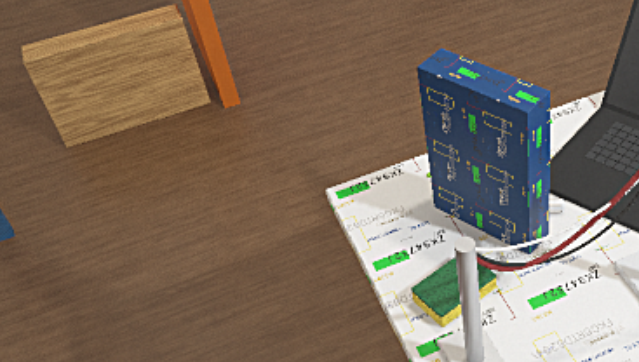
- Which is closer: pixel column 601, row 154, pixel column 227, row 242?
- Pixel column 601, row 154
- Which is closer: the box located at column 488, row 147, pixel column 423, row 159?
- The box located at column 488, row 147
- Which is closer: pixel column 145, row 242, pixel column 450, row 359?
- Pixel column 450, row 359
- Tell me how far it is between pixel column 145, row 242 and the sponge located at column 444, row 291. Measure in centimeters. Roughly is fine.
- 178 cm
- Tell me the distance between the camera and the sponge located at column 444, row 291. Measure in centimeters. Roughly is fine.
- 124 cm
